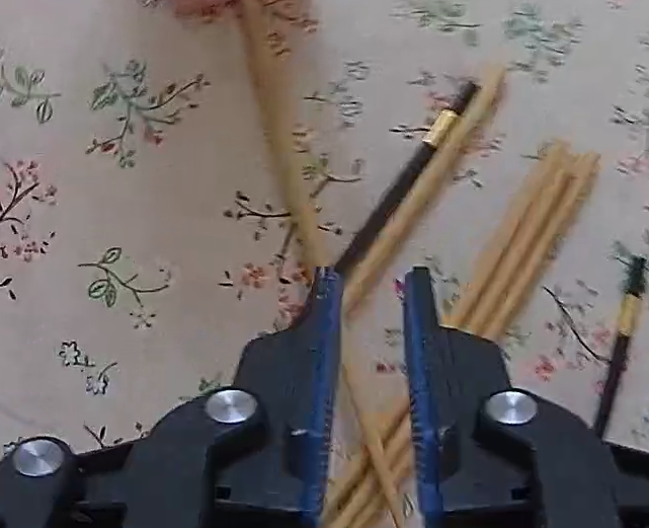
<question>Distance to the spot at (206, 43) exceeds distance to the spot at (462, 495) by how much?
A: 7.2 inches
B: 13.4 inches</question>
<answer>A: 7.2 inches</answer>
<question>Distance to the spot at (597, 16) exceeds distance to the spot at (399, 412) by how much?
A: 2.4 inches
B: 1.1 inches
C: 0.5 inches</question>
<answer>A: 2.4 inches</answer>
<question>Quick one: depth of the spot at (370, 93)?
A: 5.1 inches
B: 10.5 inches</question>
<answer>B: 10.5 inches</answer>
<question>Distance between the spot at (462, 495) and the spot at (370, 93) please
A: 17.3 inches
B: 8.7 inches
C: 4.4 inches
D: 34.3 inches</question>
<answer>B: 8.7 inches</answer>
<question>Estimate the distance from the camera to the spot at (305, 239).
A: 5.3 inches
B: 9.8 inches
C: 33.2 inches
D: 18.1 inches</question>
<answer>B: 9.8 inches</answer>
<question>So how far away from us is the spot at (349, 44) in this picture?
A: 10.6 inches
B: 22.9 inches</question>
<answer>A: 10.6 inches</answer>
